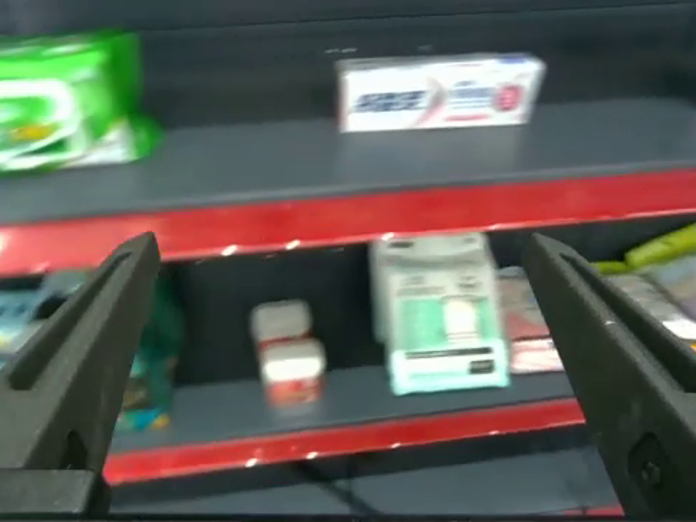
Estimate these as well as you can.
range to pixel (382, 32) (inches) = 24.8
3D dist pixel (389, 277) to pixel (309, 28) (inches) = 14.7
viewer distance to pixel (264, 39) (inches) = 24.1
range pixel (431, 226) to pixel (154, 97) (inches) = 14.8
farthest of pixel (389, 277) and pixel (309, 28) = pixel (389, 277)
